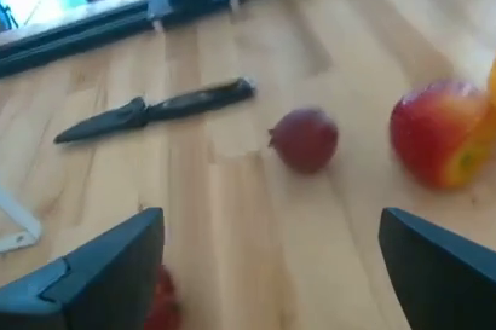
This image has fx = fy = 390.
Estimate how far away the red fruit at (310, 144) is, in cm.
27.2
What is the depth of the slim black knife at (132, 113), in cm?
39.4
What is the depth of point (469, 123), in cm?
21.8
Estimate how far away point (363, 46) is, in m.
0.39
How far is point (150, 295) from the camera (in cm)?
9.3
